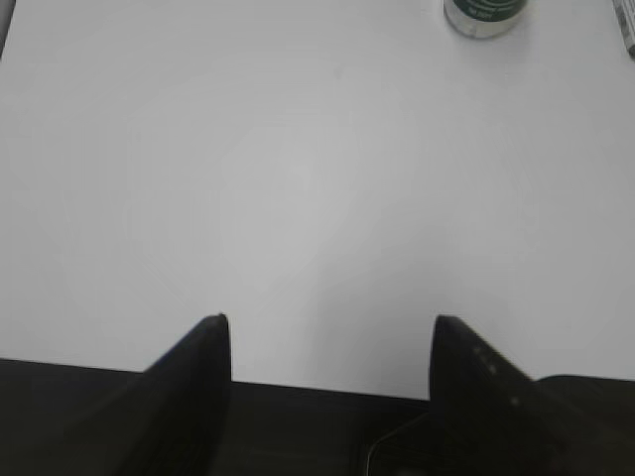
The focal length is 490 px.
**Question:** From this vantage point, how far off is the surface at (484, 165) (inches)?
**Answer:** approx. 14.0 inches

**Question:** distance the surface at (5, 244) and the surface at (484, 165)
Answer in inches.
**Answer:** approx. 13.8 inches

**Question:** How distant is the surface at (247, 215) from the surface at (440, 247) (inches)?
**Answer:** approx. 5.5 inches

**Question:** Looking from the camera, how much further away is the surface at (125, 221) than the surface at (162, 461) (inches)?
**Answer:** approx. 11.0 inches

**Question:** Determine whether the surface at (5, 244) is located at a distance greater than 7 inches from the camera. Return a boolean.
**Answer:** true

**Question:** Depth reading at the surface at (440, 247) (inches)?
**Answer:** approx. 13.5 inches

